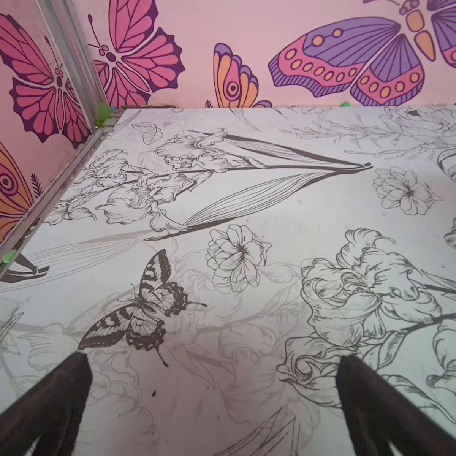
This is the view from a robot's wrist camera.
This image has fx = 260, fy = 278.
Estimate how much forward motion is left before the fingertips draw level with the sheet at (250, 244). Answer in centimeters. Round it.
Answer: 13 cm
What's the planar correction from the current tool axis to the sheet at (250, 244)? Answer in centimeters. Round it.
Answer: right 3 cm, down 3 cm
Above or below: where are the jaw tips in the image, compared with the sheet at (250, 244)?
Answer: below
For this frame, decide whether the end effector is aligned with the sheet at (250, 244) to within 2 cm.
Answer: no
